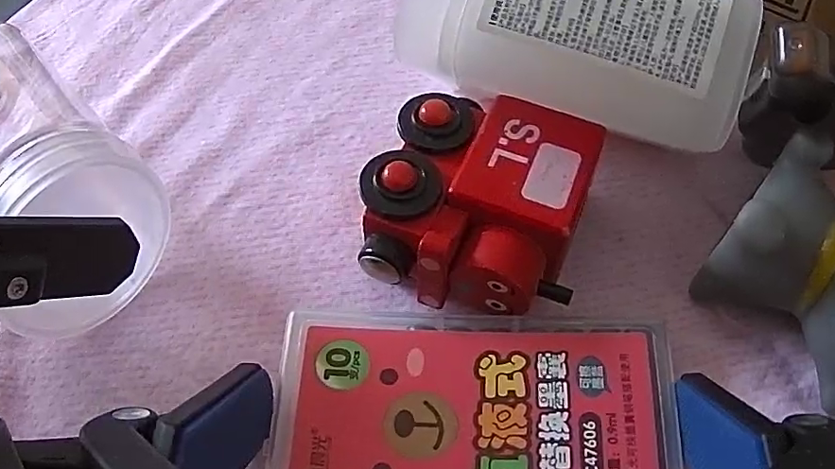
Q: I'm curious how wide the red toy train @ (x=473, y=209) is. Use inches.
A: 2 in
Q: Estimate depth: the white bottle @ (x=625, y=43). Use inches.
A: 6 in
Q: How far from the red toy train @ (x=473, y=209) is the white bottle @ (x=625, y=43)? Use inches.
A: 2 in
